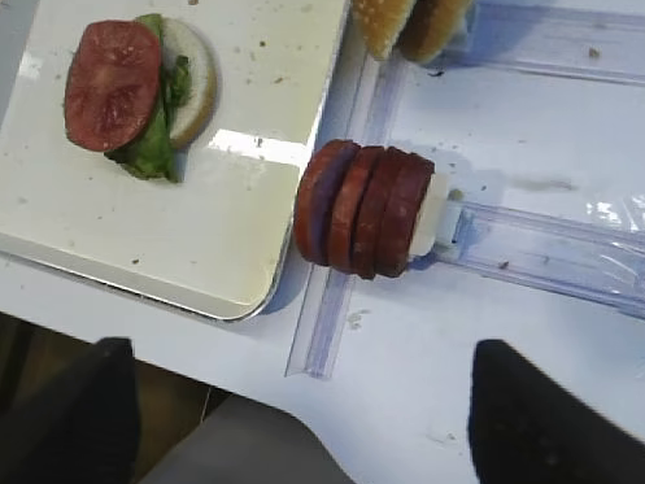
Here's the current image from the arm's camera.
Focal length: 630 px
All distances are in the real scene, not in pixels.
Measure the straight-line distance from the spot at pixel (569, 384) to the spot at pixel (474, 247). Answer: 7.8 centimetres.
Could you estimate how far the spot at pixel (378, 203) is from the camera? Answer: 28.8 centimetres.
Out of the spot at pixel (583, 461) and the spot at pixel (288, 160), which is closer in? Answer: The spot at pixel (583, 461).
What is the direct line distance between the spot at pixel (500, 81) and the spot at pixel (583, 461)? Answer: 28.7 centimetres.
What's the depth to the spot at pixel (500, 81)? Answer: 33.7 centimetres.
